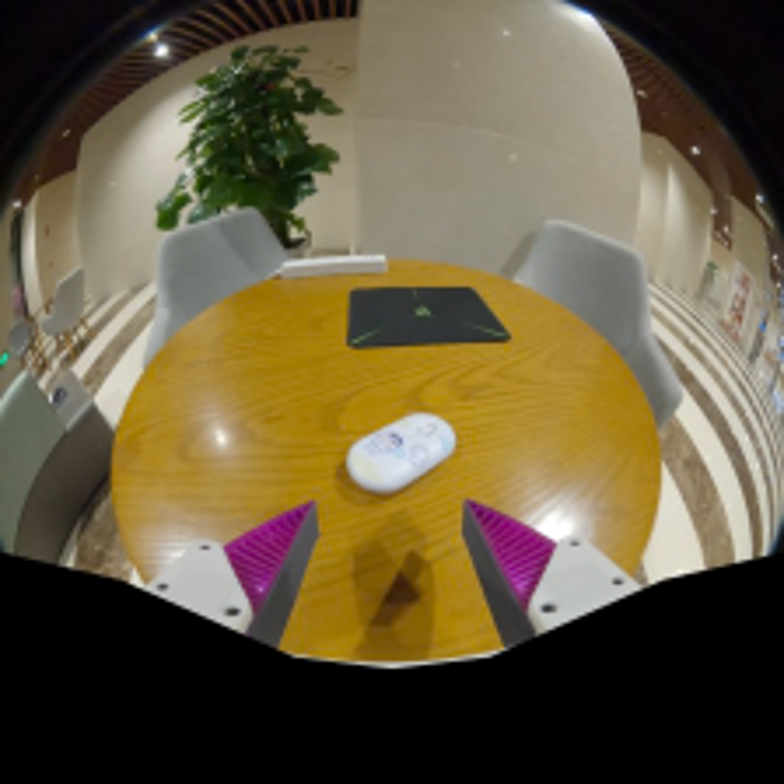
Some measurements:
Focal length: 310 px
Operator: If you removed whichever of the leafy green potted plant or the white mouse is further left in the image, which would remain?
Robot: the white mouse
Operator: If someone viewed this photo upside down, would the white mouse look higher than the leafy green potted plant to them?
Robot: yes
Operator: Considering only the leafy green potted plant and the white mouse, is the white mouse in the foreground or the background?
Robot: the foreground
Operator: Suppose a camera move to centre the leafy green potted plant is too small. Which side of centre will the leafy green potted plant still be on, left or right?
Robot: left
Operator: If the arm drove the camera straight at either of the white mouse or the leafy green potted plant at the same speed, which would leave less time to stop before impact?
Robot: the white mouse
